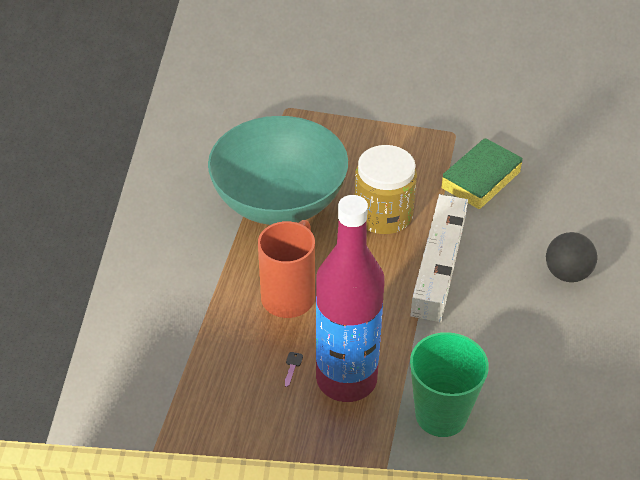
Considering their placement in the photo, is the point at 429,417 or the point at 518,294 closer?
the point at 429,417

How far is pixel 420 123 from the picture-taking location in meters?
1.630

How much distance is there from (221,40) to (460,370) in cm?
79.3

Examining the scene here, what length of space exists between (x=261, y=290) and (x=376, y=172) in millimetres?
221

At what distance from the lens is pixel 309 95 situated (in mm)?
1675

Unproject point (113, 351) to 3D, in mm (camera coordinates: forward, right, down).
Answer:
(1330, -261, 141)

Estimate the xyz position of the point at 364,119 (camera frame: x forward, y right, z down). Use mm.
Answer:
(1635, 69, -187)

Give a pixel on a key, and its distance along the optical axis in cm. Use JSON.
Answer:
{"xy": [293, 364], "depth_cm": 131.2}

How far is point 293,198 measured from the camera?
151.0 centimetres

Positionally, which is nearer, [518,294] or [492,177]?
[518,294]

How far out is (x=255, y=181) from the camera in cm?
153.1

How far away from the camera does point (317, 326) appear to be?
1.212 m

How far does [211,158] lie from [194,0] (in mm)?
497

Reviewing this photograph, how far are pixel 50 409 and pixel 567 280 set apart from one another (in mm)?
1068

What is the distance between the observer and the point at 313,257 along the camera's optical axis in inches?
51.85

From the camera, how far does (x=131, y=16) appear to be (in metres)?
2.855

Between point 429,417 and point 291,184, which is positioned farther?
point 291,184

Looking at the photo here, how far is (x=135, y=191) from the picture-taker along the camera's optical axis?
5.006ft

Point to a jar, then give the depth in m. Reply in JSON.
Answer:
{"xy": [387, 188], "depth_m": 1.400}
